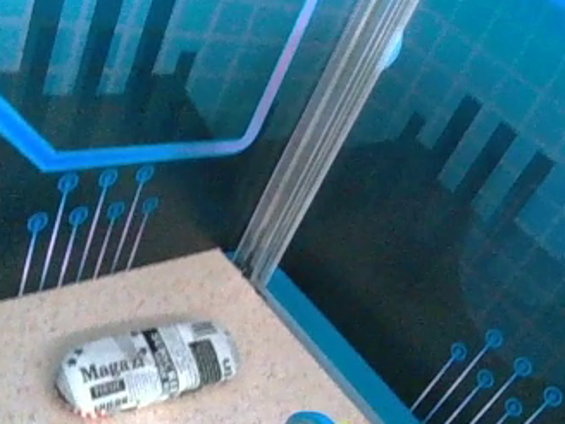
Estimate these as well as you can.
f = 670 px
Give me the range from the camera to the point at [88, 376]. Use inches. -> Depth: 21.0 inches.
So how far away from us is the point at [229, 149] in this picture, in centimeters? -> Depth: 67.1 centimeters.
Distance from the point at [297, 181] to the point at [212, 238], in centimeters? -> approx 11.4 centimeters
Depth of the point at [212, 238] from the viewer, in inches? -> Roughly 29.9 inches.
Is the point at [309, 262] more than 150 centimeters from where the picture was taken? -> No
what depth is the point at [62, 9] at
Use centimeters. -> Approximately 46.0 centimeters.
